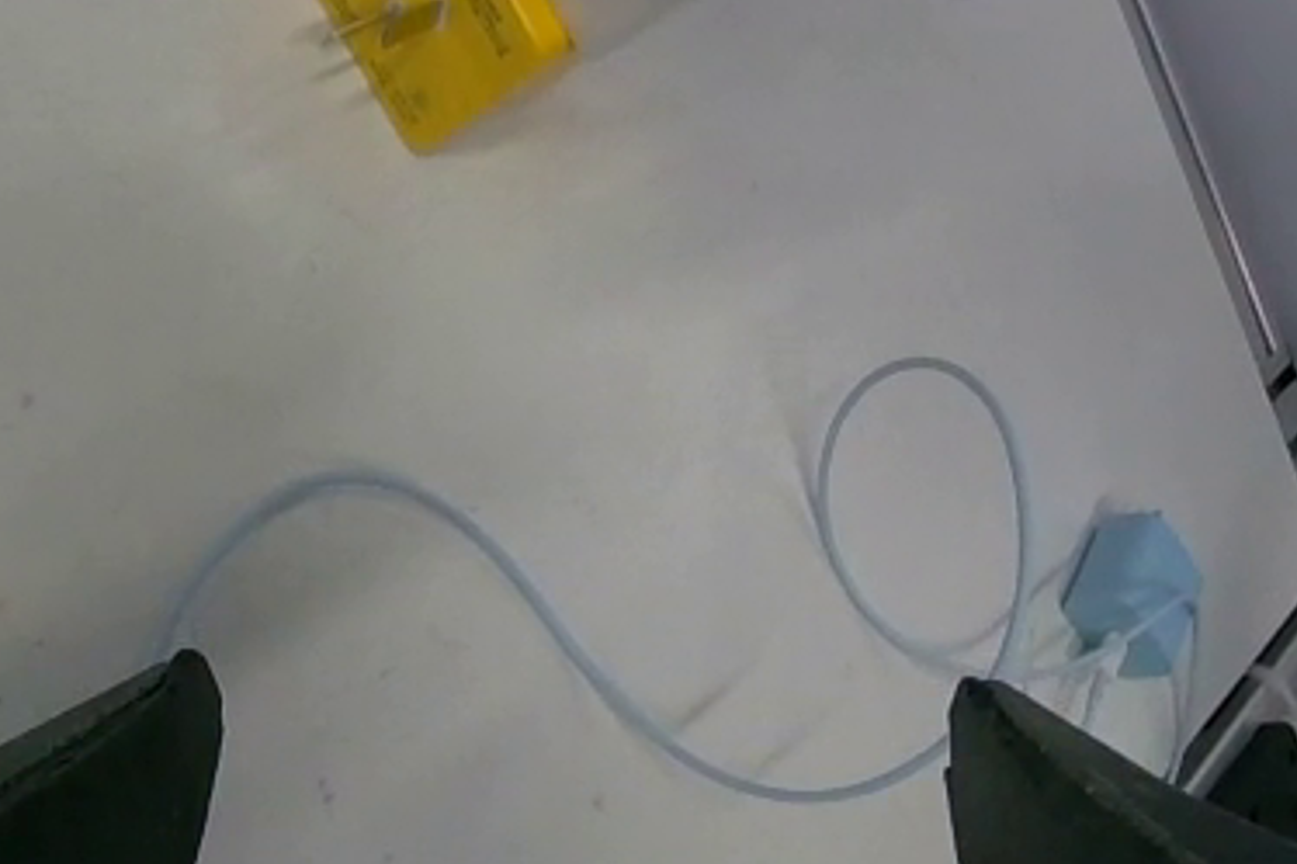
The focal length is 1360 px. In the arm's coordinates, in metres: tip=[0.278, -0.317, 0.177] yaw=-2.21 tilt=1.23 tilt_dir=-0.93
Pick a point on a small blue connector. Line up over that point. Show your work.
Small blue connector: pixel (1132, 574)
Spot straight below the gripper: (107, 772)
Error right in the picture ≈ 0.332 m
Error up in the picture ≈ 0.087 m
Picture right, in the arm's axes = (cos(yaw), sin(yaw)) = (cos(-2.21), sin(-2.21)) = (-0.597, -0.803)
Picture up, in the arm's axes = (-sin(yaw), cos(yaw)) = (0.803, -0.597)
Move = error right × picture right + error up × picture up = 0.332 × (-0.597, -0.803) + 0.087 × (0.803, -0.597) = (-0.128, -0.319) m
New position = tip + move = (0.278, -0.317) + (-0.128, -0.319) = (0.150, -0.636) m
Distance to move = √((-0.128)² + (-0.319)²) = 0.344 m
Lined up before moving (within 0.02 m)? 0.344 ≥ 0.02, so no
